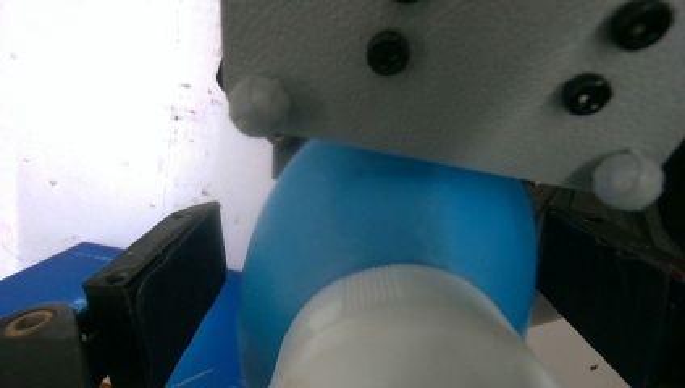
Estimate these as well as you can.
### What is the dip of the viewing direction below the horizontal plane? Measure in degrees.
75°

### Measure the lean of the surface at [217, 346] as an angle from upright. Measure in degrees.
0°

